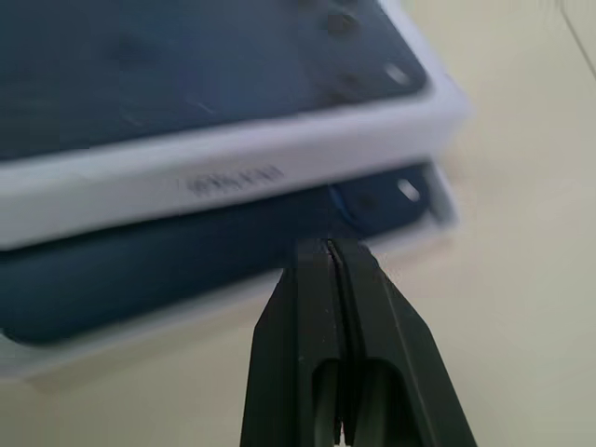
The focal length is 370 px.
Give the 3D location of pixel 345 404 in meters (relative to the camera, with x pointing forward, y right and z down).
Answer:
(0.062, 0.009, 0.031)

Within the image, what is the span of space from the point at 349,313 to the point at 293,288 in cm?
1.2

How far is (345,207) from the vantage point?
0.131 m

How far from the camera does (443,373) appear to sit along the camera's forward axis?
0.060 m

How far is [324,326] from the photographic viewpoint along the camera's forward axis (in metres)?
0.062

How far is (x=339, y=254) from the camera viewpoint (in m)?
0.078

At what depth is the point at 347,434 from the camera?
6.5 centimetres

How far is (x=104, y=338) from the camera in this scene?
105 millimetres

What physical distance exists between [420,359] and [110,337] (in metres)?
0.087

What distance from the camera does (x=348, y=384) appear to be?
6.1 cm

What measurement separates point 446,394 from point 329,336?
0.020 m

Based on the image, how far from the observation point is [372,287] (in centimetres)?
7.0

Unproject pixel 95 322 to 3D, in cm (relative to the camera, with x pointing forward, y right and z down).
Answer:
(10.2, -5.5, 2.8)

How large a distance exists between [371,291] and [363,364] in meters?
0.015

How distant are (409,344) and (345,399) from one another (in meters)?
0.014

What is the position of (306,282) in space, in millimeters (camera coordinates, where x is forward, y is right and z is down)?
(70, 3, 11)

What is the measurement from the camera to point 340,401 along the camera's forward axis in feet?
0.202
